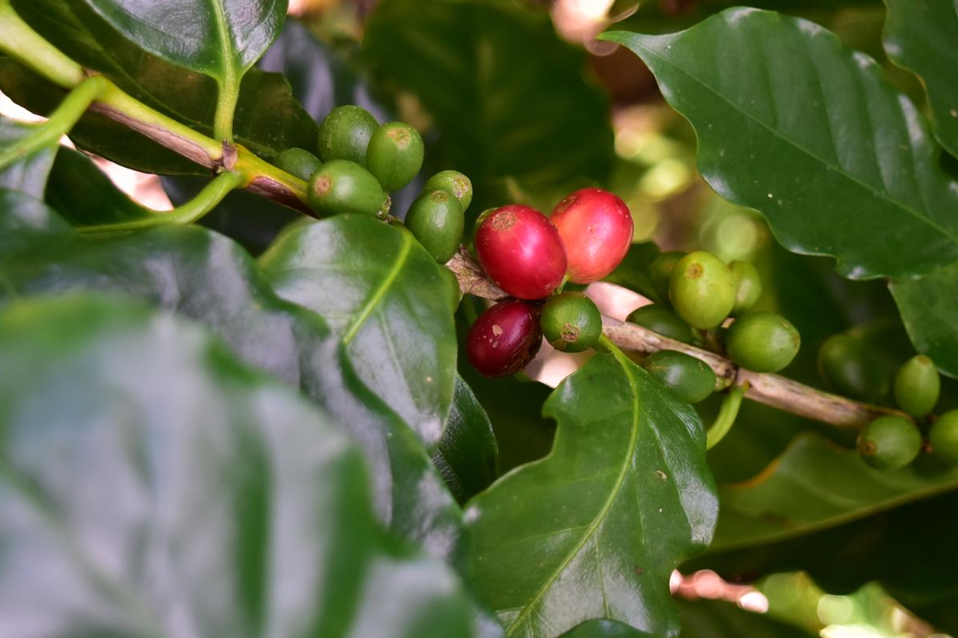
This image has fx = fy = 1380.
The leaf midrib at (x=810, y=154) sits 22.3 cm from the camera.
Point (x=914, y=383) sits 23.4 cm from the camera.
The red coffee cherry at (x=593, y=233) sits 21.1 cm from the camera.
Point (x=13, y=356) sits 12.8 cm from the camera.
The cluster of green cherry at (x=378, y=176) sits 20.2 cm from the camera.
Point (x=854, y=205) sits 22.5 cm from the camera.
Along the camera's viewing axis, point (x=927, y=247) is 23.0 cm out.
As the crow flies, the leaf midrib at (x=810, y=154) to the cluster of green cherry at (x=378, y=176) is 7.0 cm.
